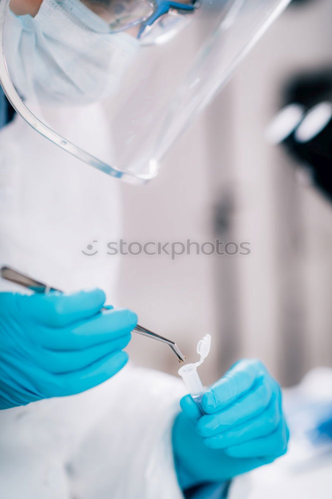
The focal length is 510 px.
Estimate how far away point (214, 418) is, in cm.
33.4
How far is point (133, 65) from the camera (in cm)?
35.4
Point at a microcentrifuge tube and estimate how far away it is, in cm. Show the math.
Position in the image: (193, 373)
Edge pixels: (193, 399), (206, 334)
Span in pixels = sqrt((206 - 193)^2 + (399 - 334)^2) = 66 px
True span ≈ 4.2 cm
Depth = focal length * true span / span in pixels = 510 * 4.2 / 66 = 32.5 cm
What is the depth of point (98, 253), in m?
0.445
